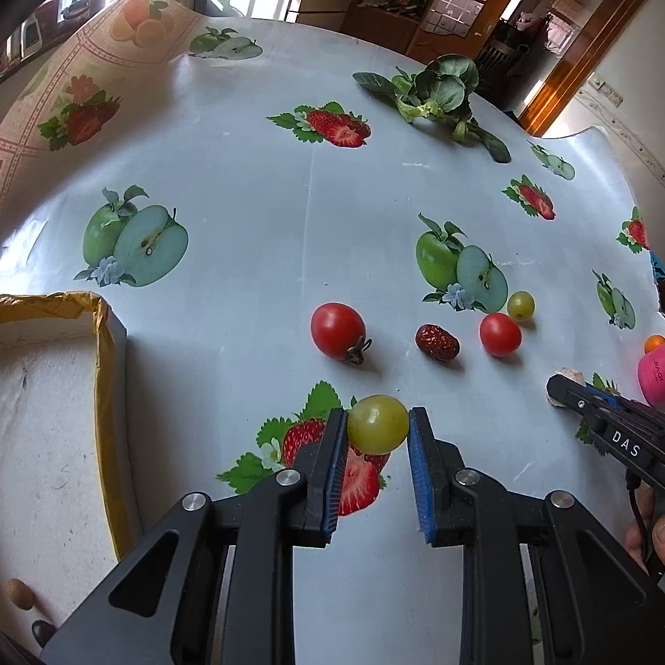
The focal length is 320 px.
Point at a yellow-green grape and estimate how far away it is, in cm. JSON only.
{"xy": [379, 419], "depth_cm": 10.9}
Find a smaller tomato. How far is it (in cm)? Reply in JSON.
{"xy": [501, 336], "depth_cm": 20.8}
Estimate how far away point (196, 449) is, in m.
0.136
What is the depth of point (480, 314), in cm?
23.4
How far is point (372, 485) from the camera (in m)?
0.158
